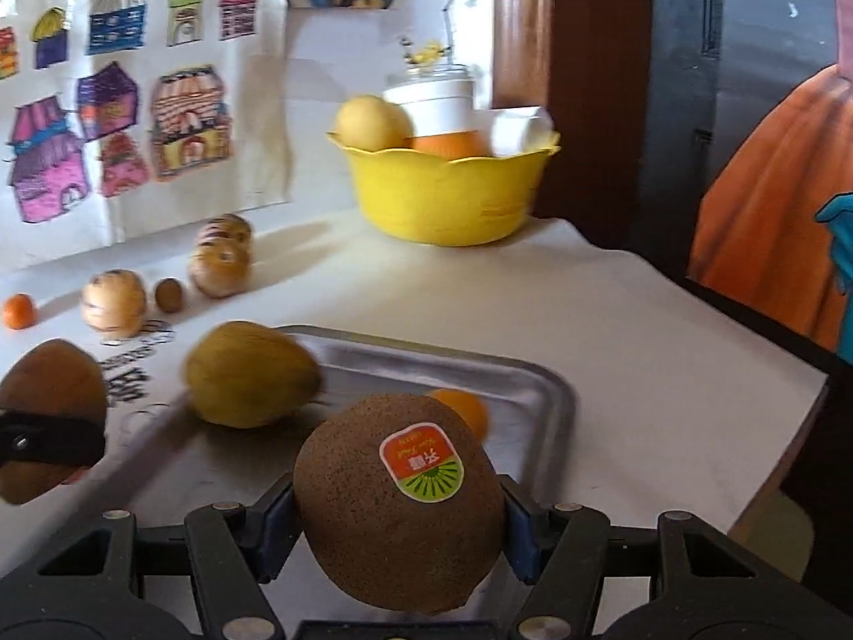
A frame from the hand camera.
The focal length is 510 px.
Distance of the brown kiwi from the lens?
10.4 cm.

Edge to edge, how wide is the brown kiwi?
4.7 cm.

